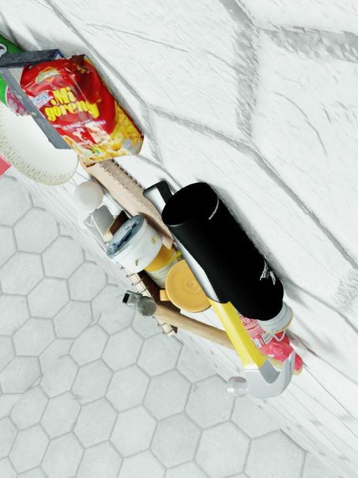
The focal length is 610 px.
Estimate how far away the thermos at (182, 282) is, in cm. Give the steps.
Edge pixels: (174, 264), (203, 311)
Actual size parallel to the image plane ≈ 8.9 cm
Size in pixels = √((203 − 174)² + (311 − 264)²) = 55 px
Distance = focal length × actual size / size in pixels = 610 × 8.9 / 55 = 98.7 cm
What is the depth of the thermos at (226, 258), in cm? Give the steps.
Edge pixels: (181, 188), (277, 333)
Actual size parallel to the image plane ≈ 19.6 cm
Size in pixels = √((277 − 181)² + (333 − 188)²) = 174 px
Distance = focal length × actual size / size in pixels = 610 × 19.6 / 174 = 68.7 cm
